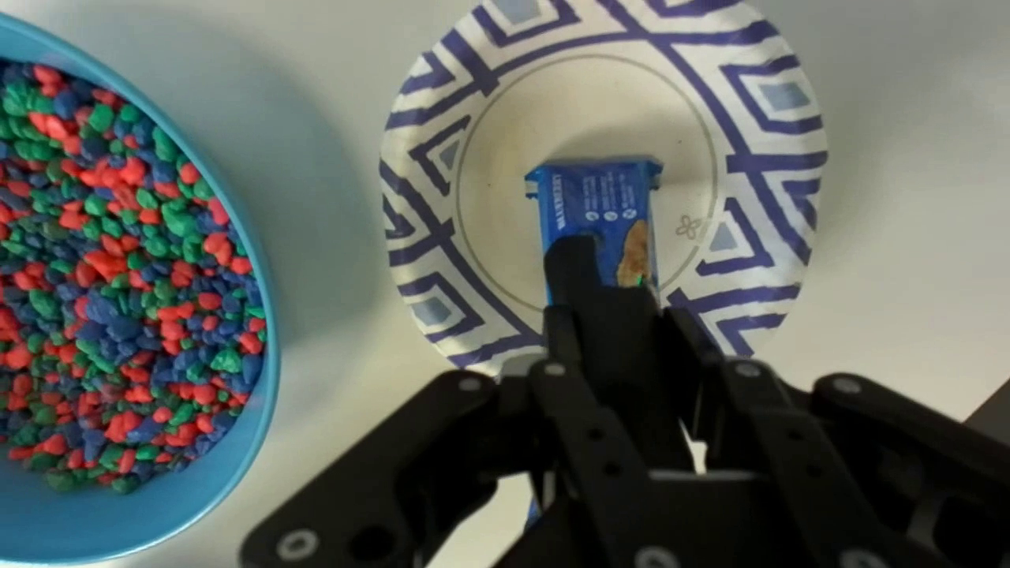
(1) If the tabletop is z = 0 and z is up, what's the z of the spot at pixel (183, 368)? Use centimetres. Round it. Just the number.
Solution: 4
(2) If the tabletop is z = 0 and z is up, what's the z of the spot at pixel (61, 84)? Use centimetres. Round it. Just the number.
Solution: 4
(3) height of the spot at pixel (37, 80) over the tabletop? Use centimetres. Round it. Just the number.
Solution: 4
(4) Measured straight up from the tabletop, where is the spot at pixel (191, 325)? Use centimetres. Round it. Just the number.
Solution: 4
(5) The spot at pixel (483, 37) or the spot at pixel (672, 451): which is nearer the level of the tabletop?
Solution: spot at pixel (483, 37)
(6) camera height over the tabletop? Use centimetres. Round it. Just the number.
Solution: 22
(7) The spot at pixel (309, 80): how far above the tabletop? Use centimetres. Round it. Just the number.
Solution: 0
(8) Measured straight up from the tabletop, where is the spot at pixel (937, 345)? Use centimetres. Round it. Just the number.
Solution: 0
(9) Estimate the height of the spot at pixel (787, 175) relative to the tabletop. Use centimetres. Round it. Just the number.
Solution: 2
